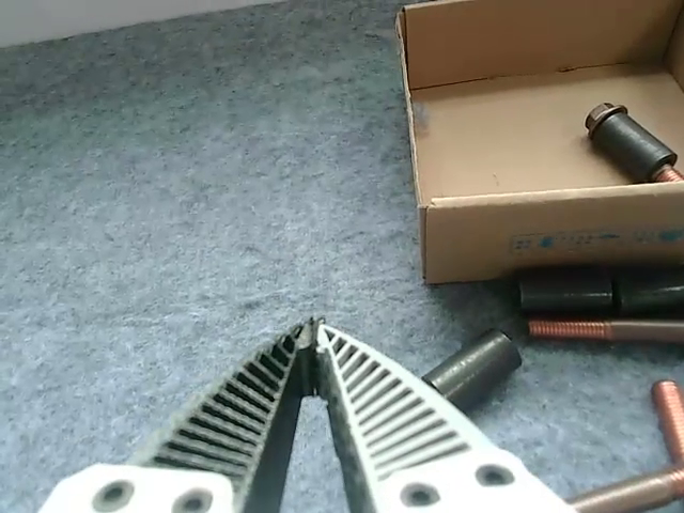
I want the one farther from the camera, the loose sleeve at x=470, y=368 or the spot at pixel x=386, y=193.
spot at pixel x=386, y=193

Taking 40 cm as the threshold, is the spot at pixel x=578, y=158 beyond it from the camera?
No

Need depth of the spot at pixel x=97, y=90 from the camera. [centimetres] Number only.
36.5

How far is the spot at pixel x=368, y=35 from me, looking through this camera (centimetres)? Number only.
34.8

Tell me the distance from the viewpoint to the spot at pixel x=154, y=21. [centimetres] Number only.
41.5

Guess how far the spot at pixel x=22, y=401 is from the lens. [centimetres] Number only.
21.6

The spot at pixel x=486, y=344 is less than 9.7 cm from camera, true?
No

Let me check the distance from the loose sleeve at x=470, y=368 to the spot at pixel x=97, y=90. [centimetres] Number only.
34.1

